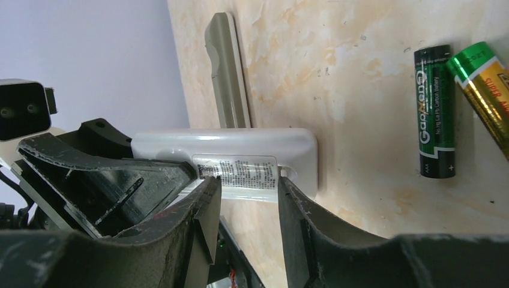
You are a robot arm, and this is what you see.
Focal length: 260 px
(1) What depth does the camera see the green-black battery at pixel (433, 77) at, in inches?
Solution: 3.1 inches
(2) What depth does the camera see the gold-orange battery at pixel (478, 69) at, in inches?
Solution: 2.7 inches
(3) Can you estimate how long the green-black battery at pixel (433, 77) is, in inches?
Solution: 1.6 inches
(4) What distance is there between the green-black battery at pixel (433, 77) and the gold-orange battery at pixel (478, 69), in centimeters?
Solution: 1.2 centimeters
